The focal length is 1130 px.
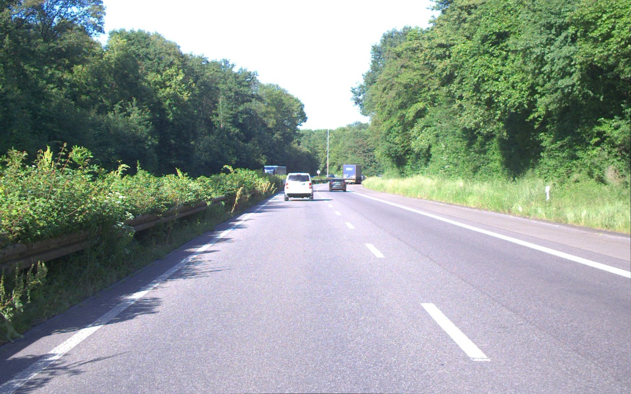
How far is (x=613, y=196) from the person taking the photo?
38055 mm

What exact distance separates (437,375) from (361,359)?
0.92 metres

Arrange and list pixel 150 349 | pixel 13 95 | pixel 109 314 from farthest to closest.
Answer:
pixel 13 95, pixel 109 314, pixel 150 349

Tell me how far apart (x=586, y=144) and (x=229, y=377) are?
40705mm

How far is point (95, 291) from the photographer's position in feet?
46.5

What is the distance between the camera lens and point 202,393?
25.5 feet

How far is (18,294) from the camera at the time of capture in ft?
32.9

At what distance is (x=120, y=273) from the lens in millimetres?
16052

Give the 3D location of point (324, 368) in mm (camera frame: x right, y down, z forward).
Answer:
(86, 1376, 8886)

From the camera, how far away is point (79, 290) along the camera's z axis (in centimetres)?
1391

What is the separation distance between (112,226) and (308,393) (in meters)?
9.64

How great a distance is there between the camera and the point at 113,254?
16.9 m

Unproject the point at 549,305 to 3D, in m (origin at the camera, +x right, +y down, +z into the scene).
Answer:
(2.75, 1.30, 13.09)

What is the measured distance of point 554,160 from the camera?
176 ft

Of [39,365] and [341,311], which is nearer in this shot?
[39,365]

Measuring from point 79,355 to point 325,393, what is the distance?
101 inches

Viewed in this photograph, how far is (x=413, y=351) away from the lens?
9.75 metres

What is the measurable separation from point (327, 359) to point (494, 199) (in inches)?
1662

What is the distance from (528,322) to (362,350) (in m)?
2.46

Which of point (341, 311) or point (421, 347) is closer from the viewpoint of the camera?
point (421, 347)

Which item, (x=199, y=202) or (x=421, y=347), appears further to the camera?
(x=199, y=202)

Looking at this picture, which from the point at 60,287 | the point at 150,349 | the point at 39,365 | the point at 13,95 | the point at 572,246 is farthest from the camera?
the point at 13,95

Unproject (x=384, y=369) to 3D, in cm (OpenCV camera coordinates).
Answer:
(56, 138, 883)
